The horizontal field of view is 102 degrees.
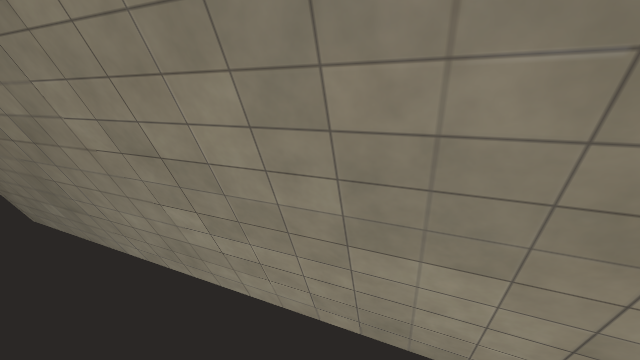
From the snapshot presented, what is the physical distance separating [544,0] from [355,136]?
34.3 centimetres

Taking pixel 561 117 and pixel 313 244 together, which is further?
pixel 313 244

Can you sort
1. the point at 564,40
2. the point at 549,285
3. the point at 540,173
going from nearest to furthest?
the point at 564,40
the point at 540,173
the point at 549,285

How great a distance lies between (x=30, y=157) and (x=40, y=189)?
0.459m

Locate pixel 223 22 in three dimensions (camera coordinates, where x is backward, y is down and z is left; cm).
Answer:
(-51.6, -30.9, 19.0)

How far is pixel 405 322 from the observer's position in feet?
3.379

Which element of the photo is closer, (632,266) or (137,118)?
(632,266)

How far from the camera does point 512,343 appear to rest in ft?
2.794

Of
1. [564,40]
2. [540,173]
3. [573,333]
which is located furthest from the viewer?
[573,333]

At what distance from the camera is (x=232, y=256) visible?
1.247m

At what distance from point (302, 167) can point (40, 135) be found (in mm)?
1309

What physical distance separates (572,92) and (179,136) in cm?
90.3

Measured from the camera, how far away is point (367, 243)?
79.7 centimetres

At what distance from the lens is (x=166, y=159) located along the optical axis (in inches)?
35.98

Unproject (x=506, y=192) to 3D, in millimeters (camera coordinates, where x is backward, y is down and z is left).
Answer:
(-524, 25, -373)

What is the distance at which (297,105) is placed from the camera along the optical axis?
57.5 centimetres

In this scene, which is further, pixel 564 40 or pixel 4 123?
pixel 4 123

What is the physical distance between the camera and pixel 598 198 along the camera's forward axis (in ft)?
1.531

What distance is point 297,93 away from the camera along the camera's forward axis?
55.6 centimetres

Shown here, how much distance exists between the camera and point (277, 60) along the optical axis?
0.525 metres

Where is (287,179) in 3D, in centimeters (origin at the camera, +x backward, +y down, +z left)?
(-74.5, -0.1, 9.2)

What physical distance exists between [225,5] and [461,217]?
661 millimetres

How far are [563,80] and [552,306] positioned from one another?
0.611 meters
